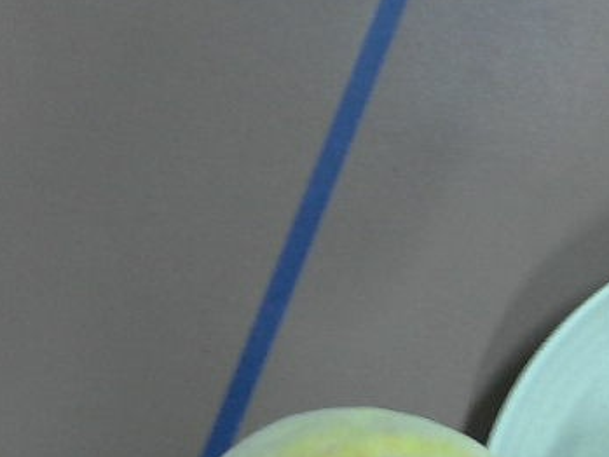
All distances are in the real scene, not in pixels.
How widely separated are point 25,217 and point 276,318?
0.350 ft

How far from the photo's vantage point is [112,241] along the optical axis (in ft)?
1.040

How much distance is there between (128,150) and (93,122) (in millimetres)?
18

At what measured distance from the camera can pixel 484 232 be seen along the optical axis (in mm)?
319

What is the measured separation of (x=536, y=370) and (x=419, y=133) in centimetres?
10.2

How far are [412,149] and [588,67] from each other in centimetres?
7.7

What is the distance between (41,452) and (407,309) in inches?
6.12

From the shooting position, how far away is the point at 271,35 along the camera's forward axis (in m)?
0.321

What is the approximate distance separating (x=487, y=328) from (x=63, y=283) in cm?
16.8

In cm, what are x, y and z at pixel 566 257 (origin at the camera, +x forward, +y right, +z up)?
(31.9, 10.3, -1.1)

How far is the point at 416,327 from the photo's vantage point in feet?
1.041

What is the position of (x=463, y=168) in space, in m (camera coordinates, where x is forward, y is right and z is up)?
(0.320, 0.063, 0.024)

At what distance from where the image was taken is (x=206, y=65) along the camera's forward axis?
1.050 feet

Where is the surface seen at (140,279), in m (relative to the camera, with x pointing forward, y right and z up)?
(0.316, -0.065, -0.020)

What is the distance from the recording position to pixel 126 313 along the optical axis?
31.6 cm

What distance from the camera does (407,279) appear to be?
1.044ft

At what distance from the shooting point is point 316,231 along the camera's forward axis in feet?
1.044

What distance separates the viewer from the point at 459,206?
32.0 cm
